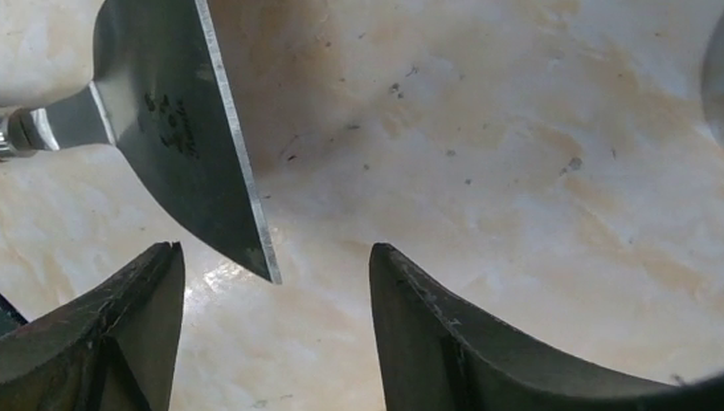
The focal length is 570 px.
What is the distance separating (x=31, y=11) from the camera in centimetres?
17.9

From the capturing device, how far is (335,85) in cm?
16.7

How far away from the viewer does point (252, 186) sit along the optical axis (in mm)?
150

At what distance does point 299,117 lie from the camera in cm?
17.5

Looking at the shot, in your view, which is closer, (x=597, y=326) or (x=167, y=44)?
(x=167, y=44)

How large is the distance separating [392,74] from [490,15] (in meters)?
0.030

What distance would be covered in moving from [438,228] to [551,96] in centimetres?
5.2

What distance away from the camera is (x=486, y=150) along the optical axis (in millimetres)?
166

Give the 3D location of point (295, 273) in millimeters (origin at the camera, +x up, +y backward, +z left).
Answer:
(-24, -207, 24)

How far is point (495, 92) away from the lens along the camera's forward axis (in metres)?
0.158

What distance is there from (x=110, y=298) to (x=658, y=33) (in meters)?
0.135

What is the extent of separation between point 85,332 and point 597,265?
0.473ft

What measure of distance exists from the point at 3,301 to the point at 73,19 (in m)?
0.162

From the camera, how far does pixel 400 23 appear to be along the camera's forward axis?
15.4cm

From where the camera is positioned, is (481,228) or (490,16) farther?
(481,228)

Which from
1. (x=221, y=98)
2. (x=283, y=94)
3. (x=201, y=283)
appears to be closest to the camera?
(x=221, y=98)

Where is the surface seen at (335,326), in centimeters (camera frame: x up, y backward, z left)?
(-4.5, -21.5, 1.0)

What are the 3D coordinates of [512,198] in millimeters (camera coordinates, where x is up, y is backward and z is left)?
(2, -172, -43)

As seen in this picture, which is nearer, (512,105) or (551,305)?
(512,105)

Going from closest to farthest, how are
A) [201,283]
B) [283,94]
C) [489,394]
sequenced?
[489,394]
[283,94]
[201,283]

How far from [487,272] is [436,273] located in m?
0.016

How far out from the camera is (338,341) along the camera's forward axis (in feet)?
0.717

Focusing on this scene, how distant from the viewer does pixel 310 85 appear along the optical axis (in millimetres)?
169
